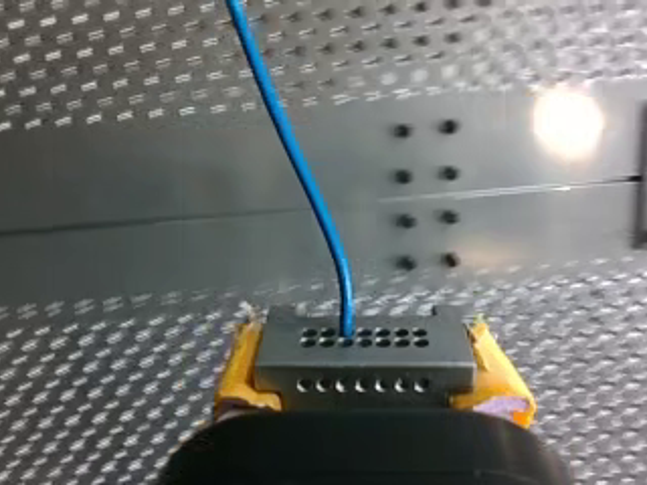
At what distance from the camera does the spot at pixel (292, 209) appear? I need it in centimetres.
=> ~41.5 centimetres
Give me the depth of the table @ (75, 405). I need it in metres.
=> ~0.449 metres
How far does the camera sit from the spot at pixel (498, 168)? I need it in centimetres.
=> ~40.5 centimetres
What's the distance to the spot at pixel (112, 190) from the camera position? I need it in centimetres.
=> ~41.5 centimetres
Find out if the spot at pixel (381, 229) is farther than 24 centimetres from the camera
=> Yep
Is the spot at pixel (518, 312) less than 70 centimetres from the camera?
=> Yep
